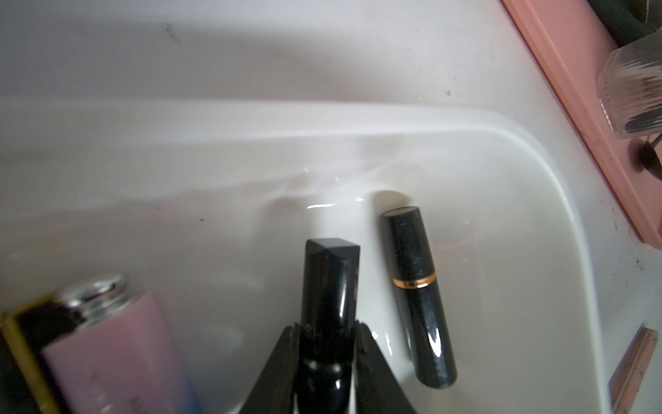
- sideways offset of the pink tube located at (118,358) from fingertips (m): 0.057 to the left
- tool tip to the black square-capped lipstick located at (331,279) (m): 0.036
